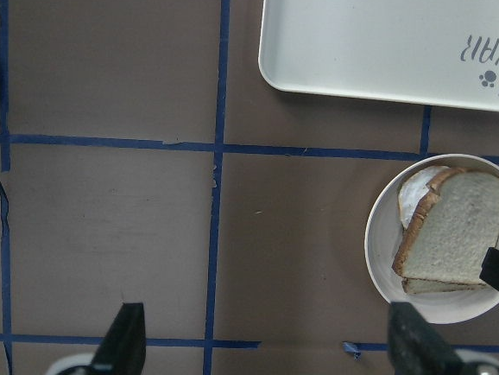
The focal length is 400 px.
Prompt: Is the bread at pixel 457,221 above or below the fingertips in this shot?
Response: Above

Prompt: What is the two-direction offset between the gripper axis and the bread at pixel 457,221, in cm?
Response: Right by 24.5 centimetres; down by 3.4 centimetres

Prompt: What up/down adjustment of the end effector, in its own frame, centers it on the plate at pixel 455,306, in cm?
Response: Down by 14.3 centimetres

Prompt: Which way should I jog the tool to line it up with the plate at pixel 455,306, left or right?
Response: Right

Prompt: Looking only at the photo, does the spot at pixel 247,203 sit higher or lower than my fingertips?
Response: Higher

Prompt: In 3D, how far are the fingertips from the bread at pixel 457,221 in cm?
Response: Roughly 38.4 centimetres

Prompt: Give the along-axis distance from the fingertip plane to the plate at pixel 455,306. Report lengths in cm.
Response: Roughly 30.9 centimetres

